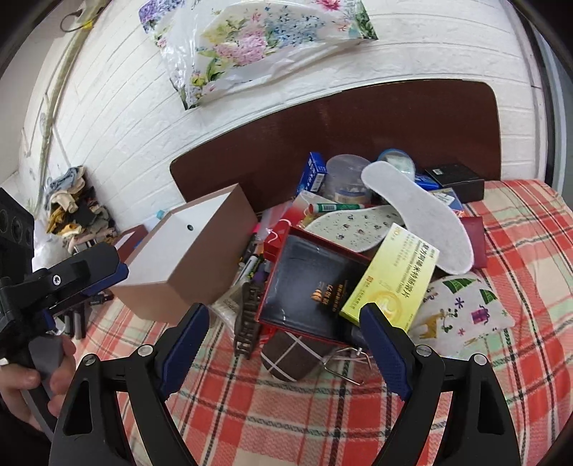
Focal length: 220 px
**What is the Euclidean distance between the red-rimmed black gift box located at column 312, row 287 and the point located at column 292, row 353 in mm? Roughly is fine. Leave out the unit.**
76

**How much is the distance from the white insole located at column 419, row 212 to the plaid cloth located at column 272, row 412 in mm? Roughly is fine. Leave out the unit.**
303

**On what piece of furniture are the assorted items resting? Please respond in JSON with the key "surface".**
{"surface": "bed"}

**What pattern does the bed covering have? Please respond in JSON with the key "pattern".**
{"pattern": "plaid"}

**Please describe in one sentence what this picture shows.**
A black gripper reaches towards a pile of assorted items, including boxes and a white insole, on a bed with a dark brown headboard against a white brick wall.

**i need the depth for the yellow medicine carton located at column 392, row 278
Measure in mm. Roughly is fine. Leave out the unit.**
192

**Tell me the distance from the viewpoint to the plaid cloth located at column 272, row 412. Measure in mm. Roughly is fine. Leave out the unit.**
193

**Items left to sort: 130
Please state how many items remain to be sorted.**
130 items

